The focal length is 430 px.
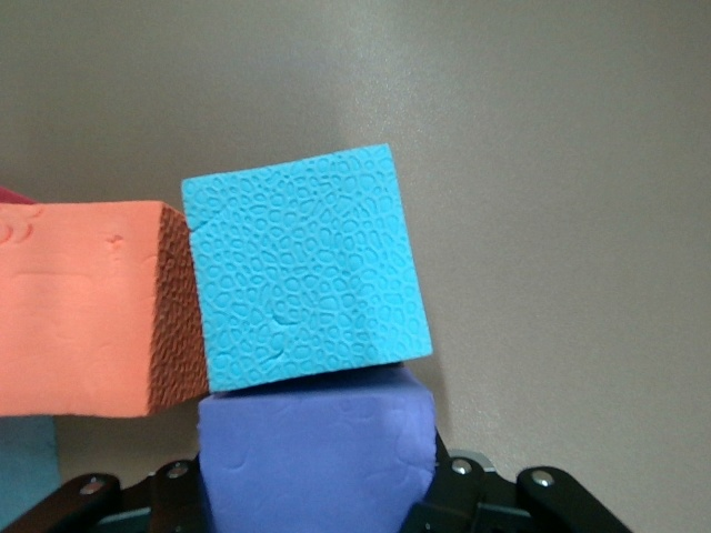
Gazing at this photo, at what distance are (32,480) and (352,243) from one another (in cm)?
14.6

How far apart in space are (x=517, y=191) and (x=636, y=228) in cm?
5.3

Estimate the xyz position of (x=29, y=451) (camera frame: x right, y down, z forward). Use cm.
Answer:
(-11.8, 6.6, 15.3)

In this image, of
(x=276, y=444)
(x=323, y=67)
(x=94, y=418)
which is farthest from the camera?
(x=323, y=67)

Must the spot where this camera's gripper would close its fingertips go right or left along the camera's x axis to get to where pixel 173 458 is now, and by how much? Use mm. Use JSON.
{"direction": "left", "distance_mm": 61}

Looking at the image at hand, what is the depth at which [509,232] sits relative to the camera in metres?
0.180

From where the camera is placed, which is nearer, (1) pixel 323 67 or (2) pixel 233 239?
(2) pixel 233 239

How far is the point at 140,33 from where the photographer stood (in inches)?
7.57

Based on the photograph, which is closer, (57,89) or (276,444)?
(276,444)

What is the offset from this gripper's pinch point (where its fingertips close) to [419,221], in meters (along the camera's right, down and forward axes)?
(0.036, -0.079, 0.017)

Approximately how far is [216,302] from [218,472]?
0.136 feet

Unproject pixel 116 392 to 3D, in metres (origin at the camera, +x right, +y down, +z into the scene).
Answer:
(-0.064, 0.033, 0.112)

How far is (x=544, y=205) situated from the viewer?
7.17 inches

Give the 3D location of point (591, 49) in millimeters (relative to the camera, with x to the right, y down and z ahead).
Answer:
(106, -99, 193)

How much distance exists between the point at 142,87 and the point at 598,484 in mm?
252

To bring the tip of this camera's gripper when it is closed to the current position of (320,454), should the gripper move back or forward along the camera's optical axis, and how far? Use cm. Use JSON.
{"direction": "back", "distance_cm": 6.2}

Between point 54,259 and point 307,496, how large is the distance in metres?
0.092

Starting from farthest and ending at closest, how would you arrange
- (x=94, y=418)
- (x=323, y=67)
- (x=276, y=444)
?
1. (x=323, y=67)
2. (x=94, y=418)
3. (x=276, y=444)

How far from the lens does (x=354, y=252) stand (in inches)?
4.50

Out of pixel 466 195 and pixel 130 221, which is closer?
pixel 130 221

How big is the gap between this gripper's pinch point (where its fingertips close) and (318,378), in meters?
0.055

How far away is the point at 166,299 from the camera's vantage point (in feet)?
0.398

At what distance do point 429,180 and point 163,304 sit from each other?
0.116 metres

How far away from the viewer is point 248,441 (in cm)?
10.2

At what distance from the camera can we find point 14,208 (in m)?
0.117

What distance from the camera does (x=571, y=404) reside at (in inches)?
6.72

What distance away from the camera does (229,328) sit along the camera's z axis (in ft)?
0.365
